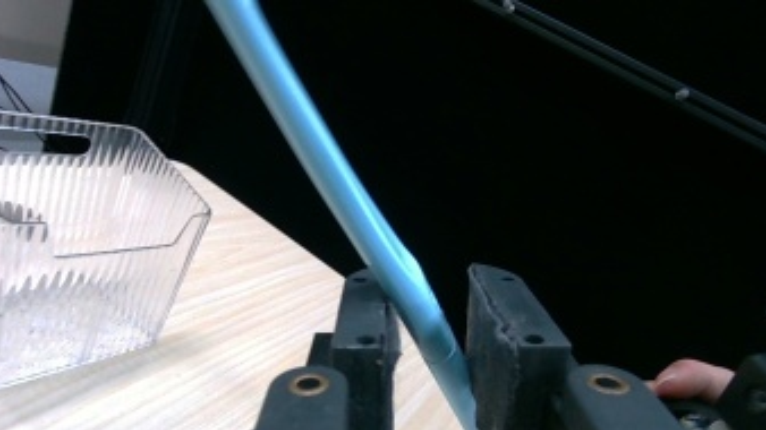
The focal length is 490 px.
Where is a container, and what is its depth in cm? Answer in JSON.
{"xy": [66, 213], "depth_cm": 30.8}
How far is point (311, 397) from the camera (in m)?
0.067
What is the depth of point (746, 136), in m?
0.679
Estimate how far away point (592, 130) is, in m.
0.762
